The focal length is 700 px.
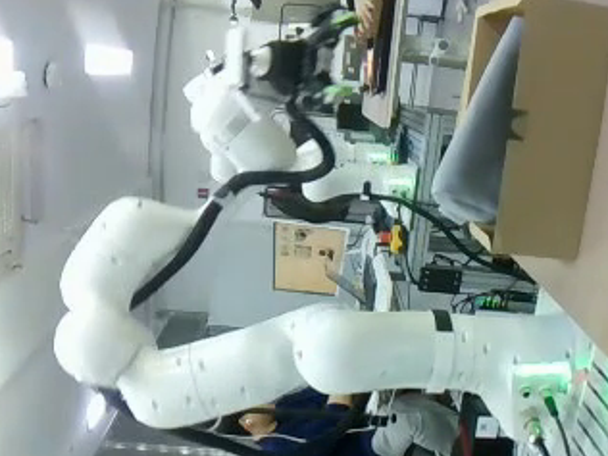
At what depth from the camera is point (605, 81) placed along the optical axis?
57.0 centimetres

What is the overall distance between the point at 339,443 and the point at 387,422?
0.715 feet

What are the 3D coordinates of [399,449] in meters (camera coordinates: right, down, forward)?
(0.395, 0.934, 2.799)

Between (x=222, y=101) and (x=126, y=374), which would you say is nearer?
(x=126, y=374)

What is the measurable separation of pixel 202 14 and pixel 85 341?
5058mm

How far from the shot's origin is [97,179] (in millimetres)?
4329

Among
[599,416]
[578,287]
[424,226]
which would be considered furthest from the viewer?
[424,226]

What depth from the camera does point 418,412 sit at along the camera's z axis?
275.8cm

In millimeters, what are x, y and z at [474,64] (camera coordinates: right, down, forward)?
(189, -190, 760)

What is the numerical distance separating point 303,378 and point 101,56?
3.739m

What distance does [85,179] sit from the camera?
162.94 inches

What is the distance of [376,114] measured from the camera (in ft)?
8.374

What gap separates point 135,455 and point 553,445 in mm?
3837

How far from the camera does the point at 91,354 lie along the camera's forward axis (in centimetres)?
87.7

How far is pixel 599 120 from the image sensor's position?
1.898 feet

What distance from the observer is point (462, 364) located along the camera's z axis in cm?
89.8

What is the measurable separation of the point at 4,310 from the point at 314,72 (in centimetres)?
274.2

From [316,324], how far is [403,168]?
172.2cm

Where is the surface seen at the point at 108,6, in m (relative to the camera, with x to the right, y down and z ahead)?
(-1.275, -1.439, 4.229)

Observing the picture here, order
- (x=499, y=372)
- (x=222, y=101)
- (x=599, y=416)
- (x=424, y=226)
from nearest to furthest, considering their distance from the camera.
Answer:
(x=599, y=416)
(x=499, y=372)
(x=222, y=101)
(x=424, y=226)

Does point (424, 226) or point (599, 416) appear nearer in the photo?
point (599, 416)

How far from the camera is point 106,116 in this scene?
443.9cm
